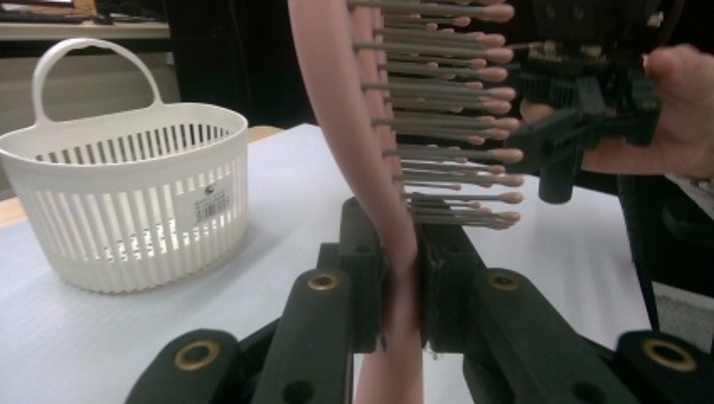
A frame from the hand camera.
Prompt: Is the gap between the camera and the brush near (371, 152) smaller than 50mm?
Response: no

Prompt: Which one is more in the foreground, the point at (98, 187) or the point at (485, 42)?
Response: point at (485, 42)

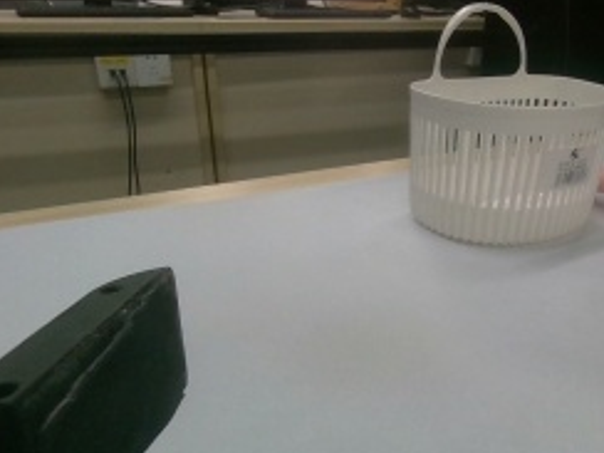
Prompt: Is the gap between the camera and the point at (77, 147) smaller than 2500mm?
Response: yes

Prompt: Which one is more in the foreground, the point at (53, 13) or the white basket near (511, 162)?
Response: white basket near (511, 162)

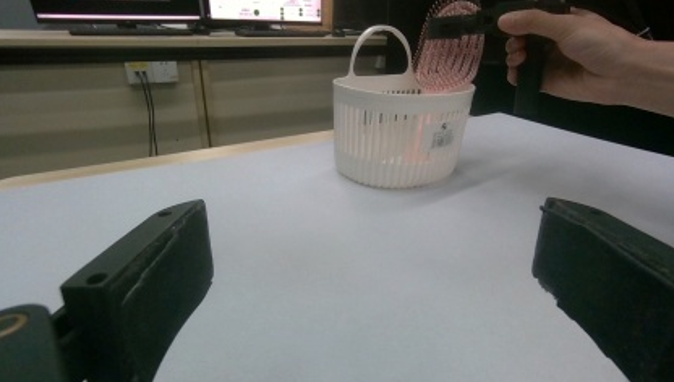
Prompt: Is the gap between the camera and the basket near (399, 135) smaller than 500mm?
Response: yes

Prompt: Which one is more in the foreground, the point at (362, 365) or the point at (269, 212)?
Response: point at (362, 365)

